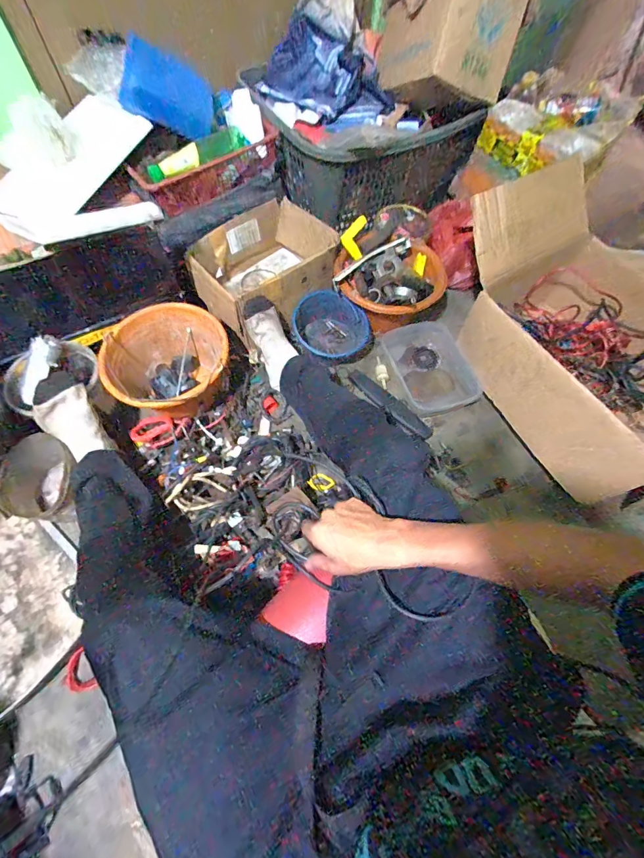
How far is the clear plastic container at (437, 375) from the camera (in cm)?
95.3
